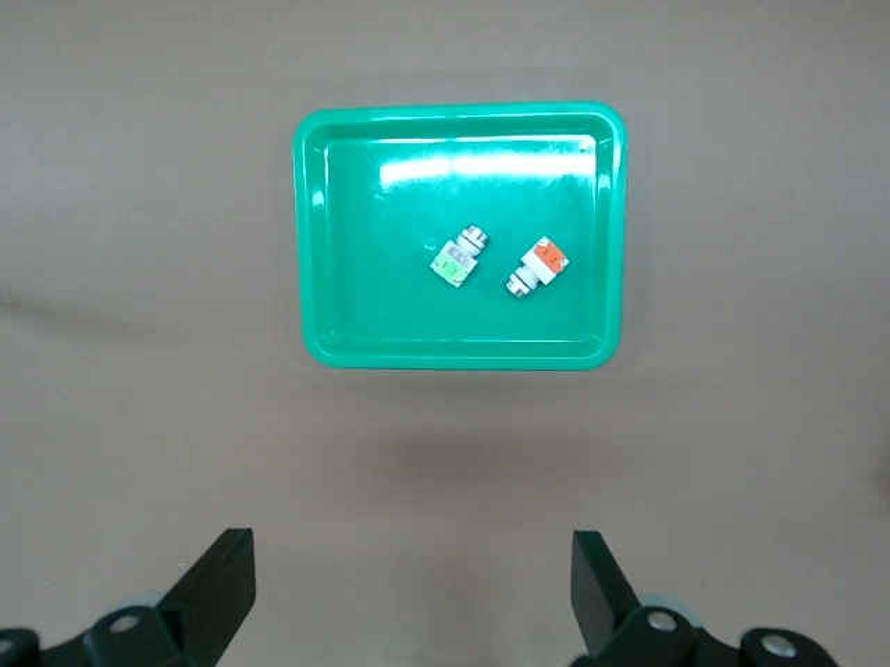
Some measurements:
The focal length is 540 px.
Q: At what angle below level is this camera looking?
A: 79°
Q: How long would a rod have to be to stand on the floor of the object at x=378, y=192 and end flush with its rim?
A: 2.8 cm
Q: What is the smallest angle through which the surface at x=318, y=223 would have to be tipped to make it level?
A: 61°
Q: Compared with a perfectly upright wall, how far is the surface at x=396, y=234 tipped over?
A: 90°
